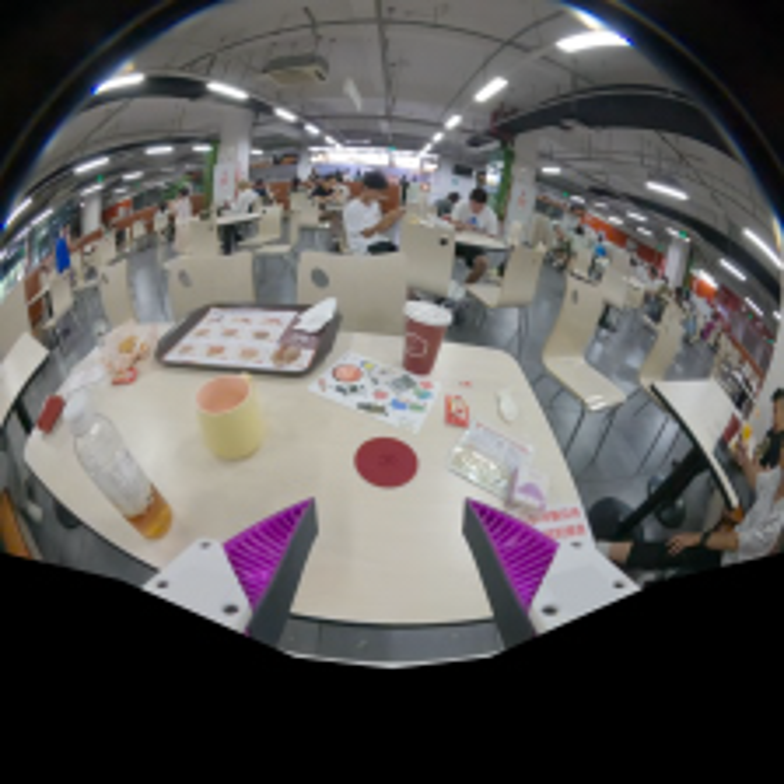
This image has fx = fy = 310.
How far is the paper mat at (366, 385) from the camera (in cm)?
60.1
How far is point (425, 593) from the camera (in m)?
0.286
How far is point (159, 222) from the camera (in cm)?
406.1
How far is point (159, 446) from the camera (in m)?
0.380
